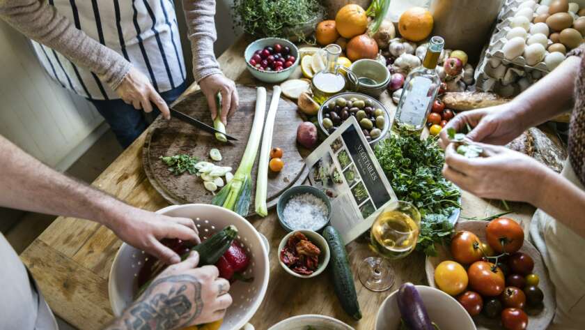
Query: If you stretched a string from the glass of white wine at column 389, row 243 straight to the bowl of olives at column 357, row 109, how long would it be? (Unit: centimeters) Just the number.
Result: 38.8
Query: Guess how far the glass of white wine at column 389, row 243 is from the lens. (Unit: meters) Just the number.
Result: 0.854
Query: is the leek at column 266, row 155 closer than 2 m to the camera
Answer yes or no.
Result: yes
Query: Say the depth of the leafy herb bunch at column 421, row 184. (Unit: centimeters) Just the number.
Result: 98.0
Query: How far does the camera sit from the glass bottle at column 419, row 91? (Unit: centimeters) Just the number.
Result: 114.3
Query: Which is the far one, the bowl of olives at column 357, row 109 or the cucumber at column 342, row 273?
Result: bowl of olives
